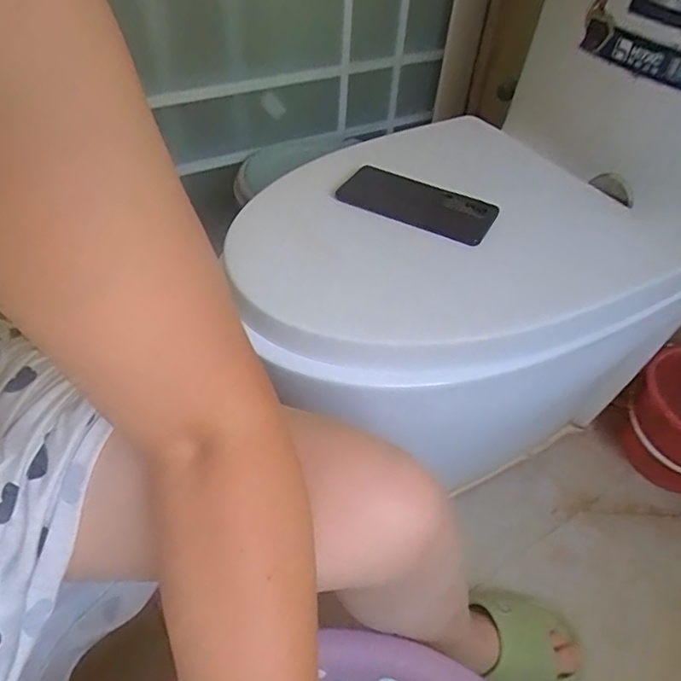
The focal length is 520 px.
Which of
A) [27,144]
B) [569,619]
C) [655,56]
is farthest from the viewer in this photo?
[569,619]

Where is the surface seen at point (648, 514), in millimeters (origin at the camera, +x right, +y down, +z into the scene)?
(483, 272, 817)

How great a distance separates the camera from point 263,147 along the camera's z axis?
0.898 meters

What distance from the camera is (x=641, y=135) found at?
725mm

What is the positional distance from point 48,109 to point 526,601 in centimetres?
75.8

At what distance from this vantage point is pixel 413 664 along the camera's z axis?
1.611ft

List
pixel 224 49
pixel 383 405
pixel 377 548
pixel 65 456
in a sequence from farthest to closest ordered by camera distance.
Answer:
pixel 224 49 → pixel 383 405 → pixel 65 456 → pixel 377 548

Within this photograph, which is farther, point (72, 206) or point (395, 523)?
point (395, 523)

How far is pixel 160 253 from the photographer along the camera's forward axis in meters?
0.212

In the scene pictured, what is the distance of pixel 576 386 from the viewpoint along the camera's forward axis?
598 mm

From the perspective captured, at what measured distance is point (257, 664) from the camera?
22.5cm

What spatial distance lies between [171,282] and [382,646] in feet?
1.425

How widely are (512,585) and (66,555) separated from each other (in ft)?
1.954

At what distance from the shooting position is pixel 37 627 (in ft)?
1.125

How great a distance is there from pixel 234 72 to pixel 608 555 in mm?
949

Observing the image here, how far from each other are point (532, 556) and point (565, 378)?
1.085 ft

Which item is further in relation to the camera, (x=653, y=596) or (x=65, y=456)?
(x=653, y=596)

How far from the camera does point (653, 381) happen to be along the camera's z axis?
822 millimetres

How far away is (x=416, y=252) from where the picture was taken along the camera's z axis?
23.56 inches

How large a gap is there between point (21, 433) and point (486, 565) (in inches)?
24.54

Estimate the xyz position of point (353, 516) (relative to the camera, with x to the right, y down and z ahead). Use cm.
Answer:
(0.7, 9.7, 28.9)

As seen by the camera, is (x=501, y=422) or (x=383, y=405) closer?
(x=383, y=405)

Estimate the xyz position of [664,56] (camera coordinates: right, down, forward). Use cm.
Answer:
(34.3, -30.0, 55.2)
